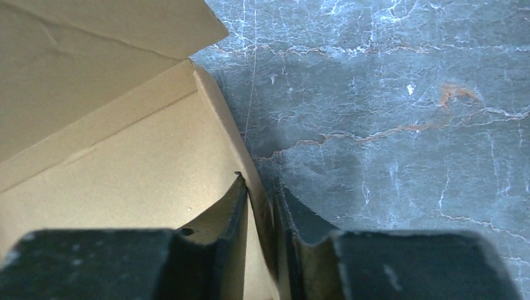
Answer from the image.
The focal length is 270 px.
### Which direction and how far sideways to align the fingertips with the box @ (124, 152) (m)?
left 0.085

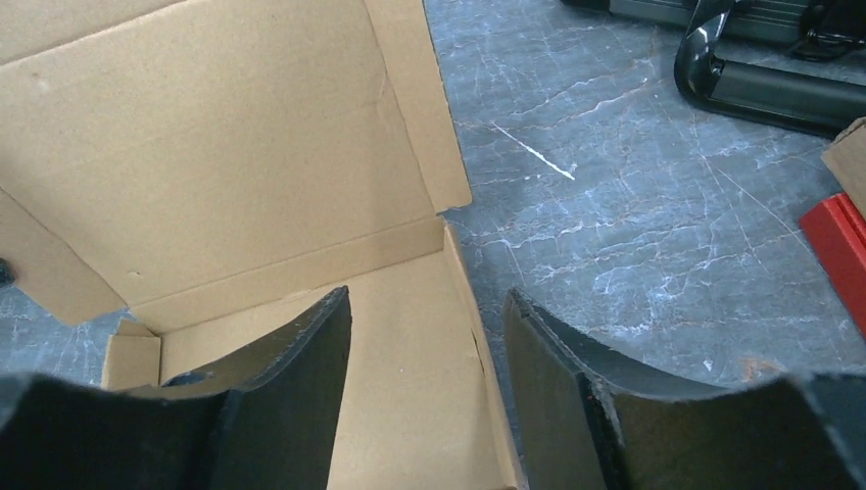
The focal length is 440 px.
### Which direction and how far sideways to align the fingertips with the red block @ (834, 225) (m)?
right 0.192

